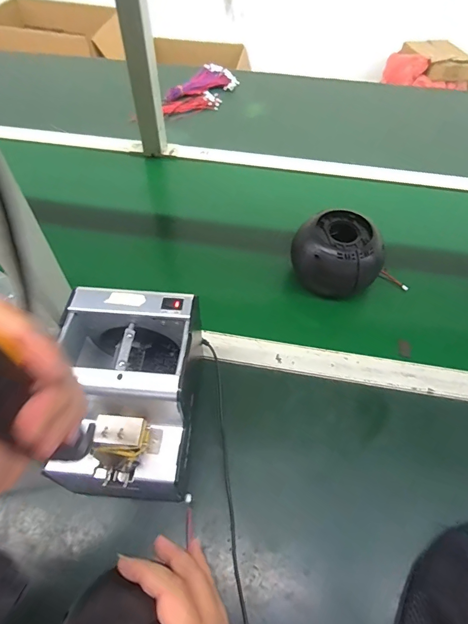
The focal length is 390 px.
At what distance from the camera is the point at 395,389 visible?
1.633ft

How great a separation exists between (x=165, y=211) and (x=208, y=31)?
5.601 feet

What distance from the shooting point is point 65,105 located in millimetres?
1254

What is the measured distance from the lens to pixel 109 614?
26.9cm

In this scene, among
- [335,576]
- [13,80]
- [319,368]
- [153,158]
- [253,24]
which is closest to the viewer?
[335,576]

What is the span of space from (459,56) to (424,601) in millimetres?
2127

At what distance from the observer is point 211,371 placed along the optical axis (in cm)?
48.7

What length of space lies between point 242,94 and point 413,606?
3.351 feet

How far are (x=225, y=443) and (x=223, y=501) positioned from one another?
6.0cm

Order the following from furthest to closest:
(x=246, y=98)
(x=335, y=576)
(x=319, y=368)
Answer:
(x=246, y=98) → (x=319, y=368) → (x=335, y=576)

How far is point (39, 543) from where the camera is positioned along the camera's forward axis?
0.392 m

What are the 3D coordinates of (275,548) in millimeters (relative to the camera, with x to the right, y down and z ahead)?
(42, 239, 391)

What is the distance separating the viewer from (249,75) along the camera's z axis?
100.9cm

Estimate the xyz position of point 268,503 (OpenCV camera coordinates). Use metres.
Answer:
(0.037, 0.206, 0.415)

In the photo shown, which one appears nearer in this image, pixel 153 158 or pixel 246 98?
pixel 153 158

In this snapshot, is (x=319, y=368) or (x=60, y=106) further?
(x=60, y=106)

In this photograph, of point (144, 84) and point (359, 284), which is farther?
point (144, 84)

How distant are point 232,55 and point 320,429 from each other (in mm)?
2138

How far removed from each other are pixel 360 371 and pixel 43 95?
129.3cm

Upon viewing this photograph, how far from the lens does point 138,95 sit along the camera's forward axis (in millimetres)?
696

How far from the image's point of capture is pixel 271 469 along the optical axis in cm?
43.5

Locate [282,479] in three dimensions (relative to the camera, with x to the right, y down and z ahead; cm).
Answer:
(5.4, 18.5, 42.8)

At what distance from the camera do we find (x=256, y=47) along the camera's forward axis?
214.5 cm
